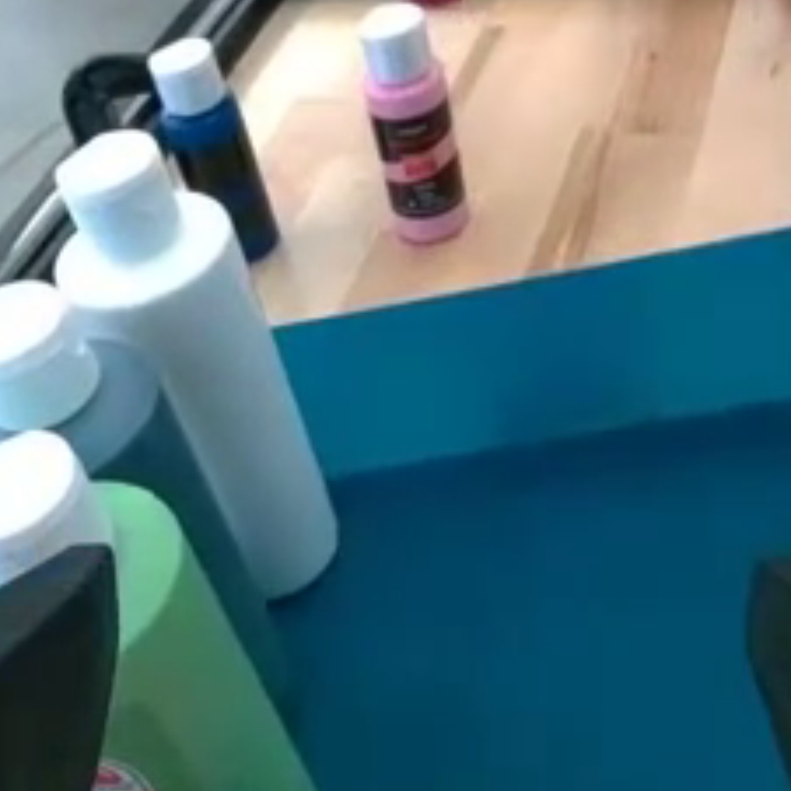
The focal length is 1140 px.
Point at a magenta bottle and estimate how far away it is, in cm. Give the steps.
Position in the image: (411, 110)
Edge pixels: (391, 4), (432, 238)
Apparent size = √((432 − 391)² + (238 − 4)²) = 238 px
Actual size ≈ 10.1 cm
Distance = focal length × actual size / apparent size = 1140 × 10.1 / 238 = 48.4 cm
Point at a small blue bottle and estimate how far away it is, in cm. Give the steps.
Position in the image: (201, 124)
Edge pixels: (173, 43), (249, 261)
Apparent size = √((249 − 173)² + (261 − 43)²) = 231 px
Actual size ≈ 10.2 cm
Distance = focal length × actual size / apparent size = 1140 × 10.2 / 231 = 50.3 cm
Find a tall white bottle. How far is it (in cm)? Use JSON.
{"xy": [155, 281], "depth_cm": 29.0}
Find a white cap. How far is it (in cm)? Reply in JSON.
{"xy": [22, 355], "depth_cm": 24.0}
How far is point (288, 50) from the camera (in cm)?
65.9
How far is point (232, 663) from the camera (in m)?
0.251
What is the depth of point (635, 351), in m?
0.380
